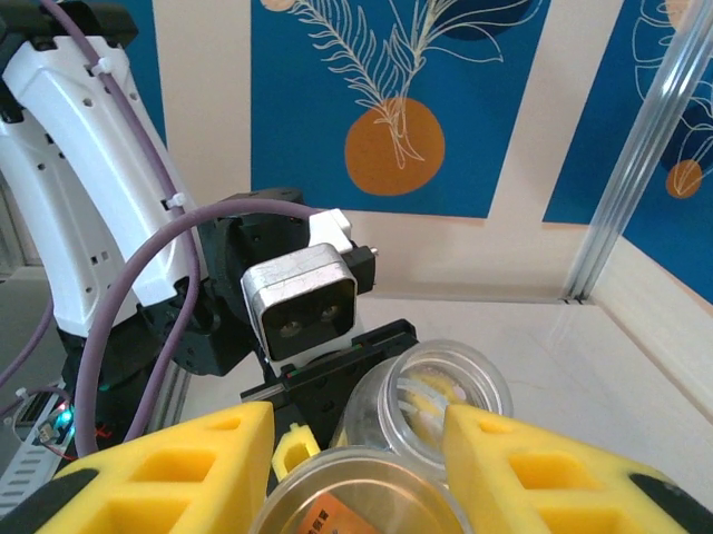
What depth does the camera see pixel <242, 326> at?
30.5 centimeters

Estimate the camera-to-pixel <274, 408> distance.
19.8 centimeters

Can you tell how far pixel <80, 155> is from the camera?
28.2 centimeters

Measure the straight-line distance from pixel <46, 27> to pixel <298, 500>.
31.3 centimeters

